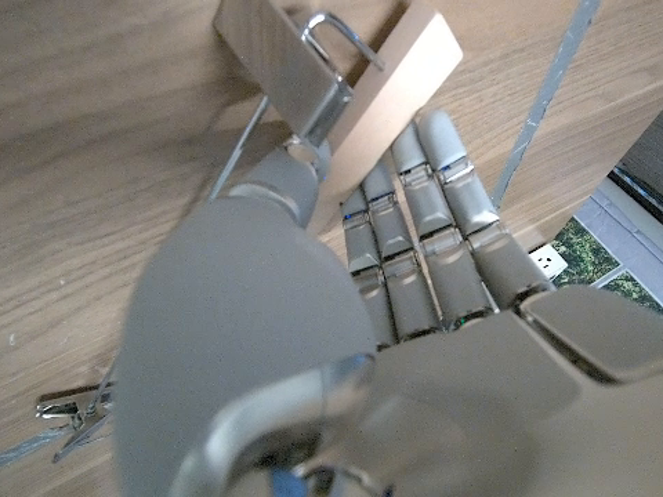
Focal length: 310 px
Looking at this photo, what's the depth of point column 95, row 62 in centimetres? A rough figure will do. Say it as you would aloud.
nine centimetres
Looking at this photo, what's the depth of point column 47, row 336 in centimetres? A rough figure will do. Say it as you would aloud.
fifteen centimetres
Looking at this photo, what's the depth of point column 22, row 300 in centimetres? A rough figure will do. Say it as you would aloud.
thirteen centimetres
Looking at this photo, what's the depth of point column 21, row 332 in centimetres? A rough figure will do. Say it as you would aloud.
fourteen centimetres
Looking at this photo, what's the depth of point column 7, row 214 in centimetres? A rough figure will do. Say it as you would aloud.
eleven centimetres
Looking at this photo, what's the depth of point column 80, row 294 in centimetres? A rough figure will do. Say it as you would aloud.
fourteen centimetres
